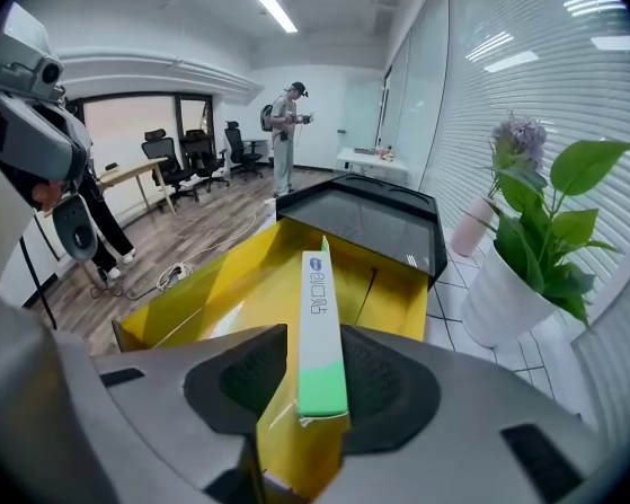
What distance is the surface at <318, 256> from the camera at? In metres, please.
0.127 metres
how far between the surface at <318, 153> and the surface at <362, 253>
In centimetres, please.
407.2 centimetres
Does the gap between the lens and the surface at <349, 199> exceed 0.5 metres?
no
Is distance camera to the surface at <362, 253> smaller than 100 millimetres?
no
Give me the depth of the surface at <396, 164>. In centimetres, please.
133.9 centimetres
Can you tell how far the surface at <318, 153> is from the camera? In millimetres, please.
3603 millimetres
